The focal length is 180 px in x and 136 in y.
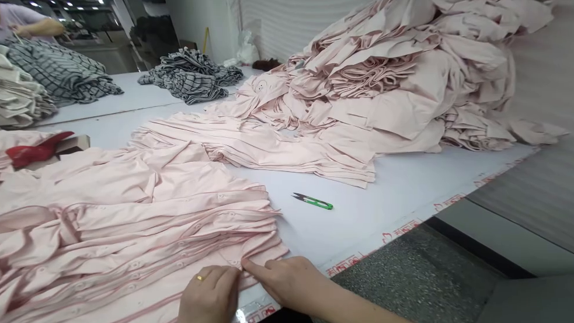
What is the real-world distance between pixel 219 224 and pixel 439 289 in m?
1.499

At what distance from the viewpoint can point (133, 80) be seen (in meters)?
1.298

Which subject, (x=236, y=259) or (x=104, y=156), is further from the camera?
(x=104, y=156)

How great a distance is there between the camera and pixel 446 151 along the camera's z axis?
0.772 meters

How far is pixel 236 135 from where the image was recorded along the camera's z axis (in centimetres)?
58.2

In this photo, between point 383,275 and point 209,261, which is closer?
point 209,261

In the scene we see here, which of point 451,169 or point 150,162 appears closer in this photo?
point 150,162

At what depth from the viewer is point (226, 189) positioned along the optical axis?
44.2 cm

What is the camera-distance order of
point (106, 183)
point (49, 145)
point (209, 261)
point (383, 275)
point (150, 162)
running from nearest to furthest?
point (209, 261), point (106, 183), point (150, 162), point (49, 145), point (383, 275)

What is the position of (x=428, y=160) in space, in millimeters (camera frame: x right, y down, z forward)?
(453, 0, 703)

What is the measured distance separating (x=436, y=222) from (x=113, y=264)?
1928mm

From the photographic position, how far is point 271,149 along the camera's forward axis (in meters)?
0.614

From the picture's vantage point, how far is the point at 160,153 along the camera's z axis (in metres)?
0.484

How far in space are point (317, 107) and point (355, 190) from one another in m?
0.489

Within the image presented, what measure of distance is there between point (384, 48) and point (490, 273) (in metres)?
1.840

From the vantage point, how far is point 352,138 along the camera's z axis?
0.672 meters

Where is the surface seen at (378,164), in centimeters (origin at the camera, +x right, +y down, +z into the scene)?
(28.3, 1.6, 65.0)

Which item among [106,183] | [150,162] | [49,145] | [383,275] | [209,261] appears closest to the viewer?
[209,261]

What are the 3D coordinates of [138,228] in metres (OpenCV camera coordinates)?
(-0.304, 0.184, 0.313)

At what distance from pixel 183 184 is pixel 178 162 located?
11.1 cm

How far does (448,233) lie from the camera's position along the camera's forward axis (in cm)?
151.4

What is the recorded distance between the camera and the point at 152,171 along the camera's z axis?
0.446 metres

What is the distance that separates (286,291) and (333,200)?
0.958ft
